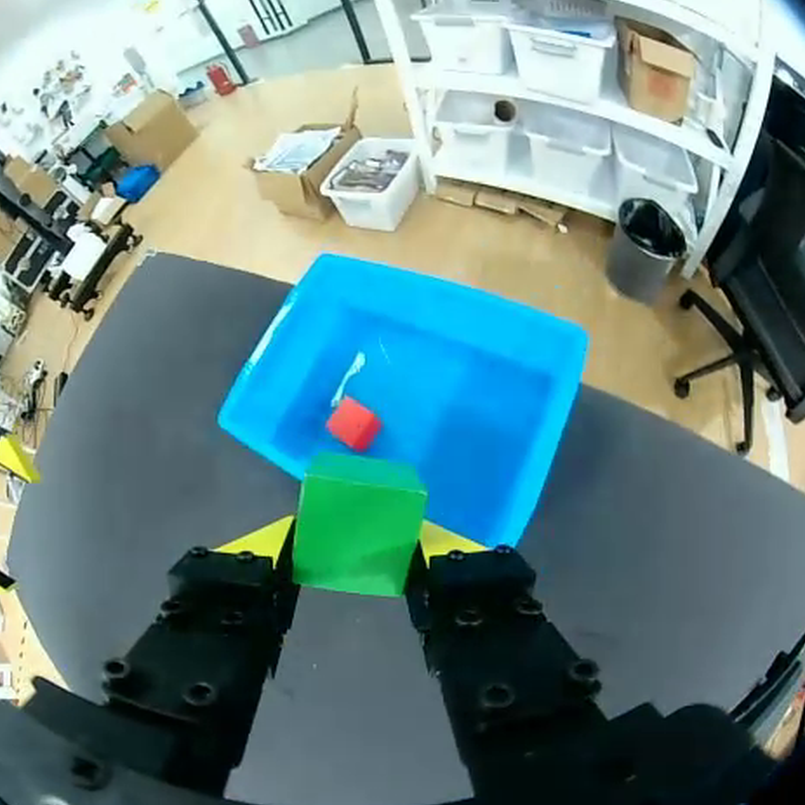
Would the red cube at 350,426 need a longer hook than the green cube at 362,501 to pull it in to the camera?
yes
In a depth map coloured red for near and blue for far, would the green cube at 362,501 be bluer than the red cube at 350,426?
no
